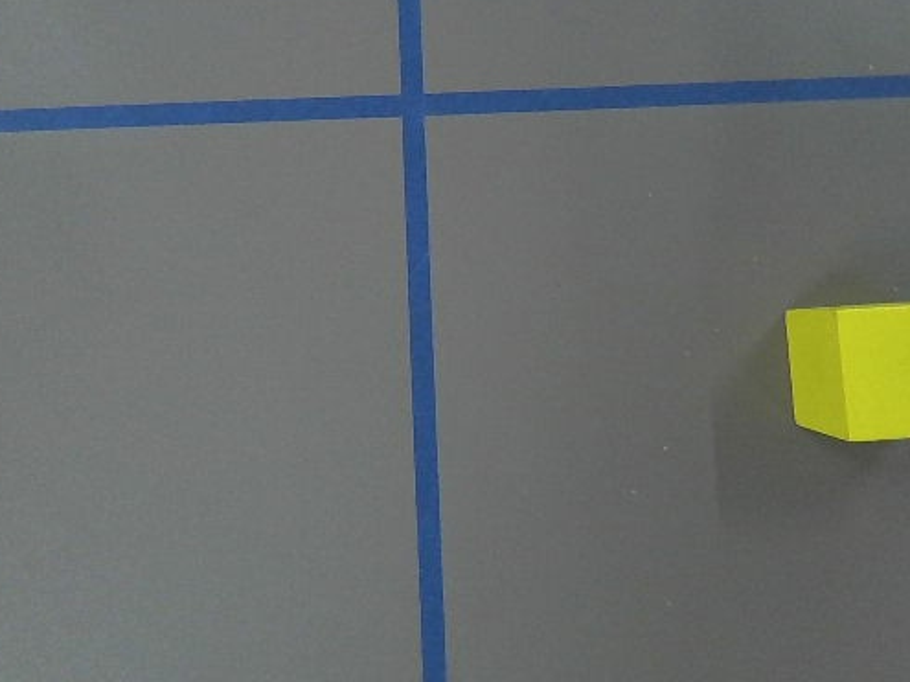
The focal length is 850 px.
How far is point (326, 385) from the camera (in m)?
0.369
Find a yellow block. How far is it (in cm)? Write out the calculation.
Location: (877, 370)
Edge pixels: (878, 305), (887, 439)
Apparent span = sqrt((887 - 878)**2 + (439 - 305)**2) = 134 px
Real span ~ 5.0 cm
Depth = focal length * real span / apparent span = 850 * 5.0 / 134 = 31.7 cm
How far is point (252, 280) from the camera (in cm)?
37.2
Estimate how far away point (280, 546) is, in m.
0.364
